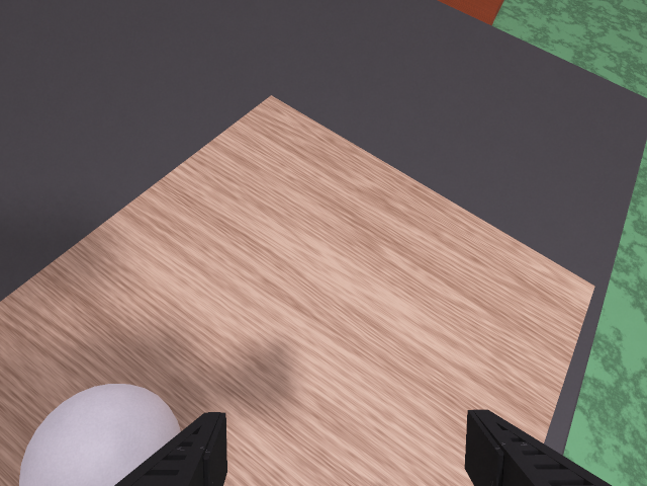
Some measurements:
How far are the pincers' tips from the ball? Measure in inches. Return JSON. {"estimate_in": 3.7}
Distance of point 91,44 from the lens? Measure in inches. Return JSON. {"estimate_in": 13.7}
Side offset from my fingertips to point 91,44? Measure in inches. Return JSON. Count right as positive. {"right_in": -7.3}
Does point 318,153 lie closer than 4 inches to the tips of the claw? Return JSON. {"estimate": false}
Is the gripper lined up with point 348,479 to within 1 inch? Return JSON. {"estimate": false}
Along the approach axis only, how far from the fingertips to point 348,479? Measure in inches. Return JSON. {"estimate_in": 3.3}
